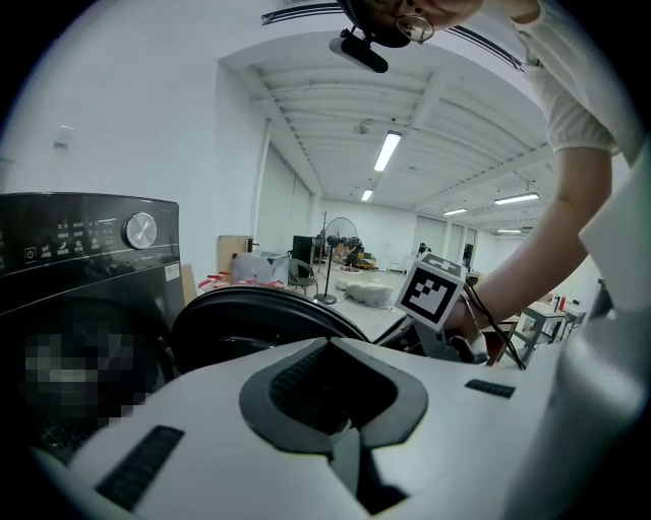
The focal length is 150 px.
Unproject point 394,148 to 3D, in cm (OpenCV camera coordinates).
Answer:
(106.6, -175.8, 189.9)

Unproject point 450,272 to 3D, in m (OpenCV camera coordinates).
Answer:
(0.147, 0.011, 0.149)

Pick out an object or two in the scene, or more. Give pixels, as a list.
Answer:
- door (254, 314)

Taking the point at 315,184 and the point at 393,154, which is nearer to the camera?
the point at 393,154

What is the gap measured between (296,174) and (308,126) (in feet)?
5.290

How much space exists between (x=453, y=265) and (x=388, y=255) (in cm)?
579.9

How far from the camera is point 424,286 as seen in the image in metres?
0.163

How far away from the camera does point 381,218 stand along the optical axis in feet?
17.675

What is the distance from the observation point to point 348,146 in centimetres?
259.7

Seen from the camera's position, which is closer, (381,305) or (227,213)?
(227,213)

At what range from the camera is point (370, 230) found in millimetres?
5465

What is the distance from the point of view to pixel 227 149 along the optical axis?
3.959 feet

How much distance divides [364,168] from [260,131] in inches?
103.18

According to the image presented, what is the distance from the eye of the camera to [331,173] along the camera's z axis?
13.066 feet

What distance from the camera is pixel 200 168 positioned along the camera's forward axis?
0.984 m

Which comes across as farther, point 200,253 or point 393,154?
point 393,154

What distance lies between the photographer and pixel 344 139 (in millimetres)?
2371

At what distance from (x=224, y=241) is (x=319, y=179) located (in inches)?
159.23
